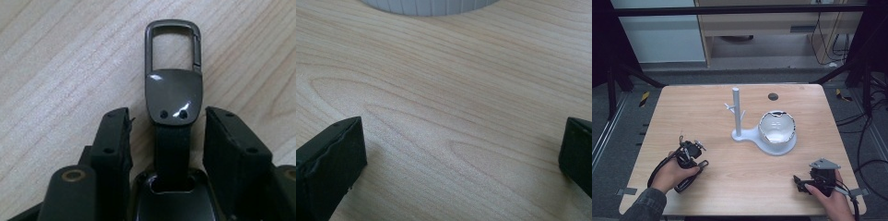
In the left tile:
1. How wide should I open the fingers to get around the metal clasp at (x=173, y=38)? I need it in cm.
1.7 cm
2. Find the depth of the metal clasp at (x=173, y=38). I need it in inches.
4.5 in
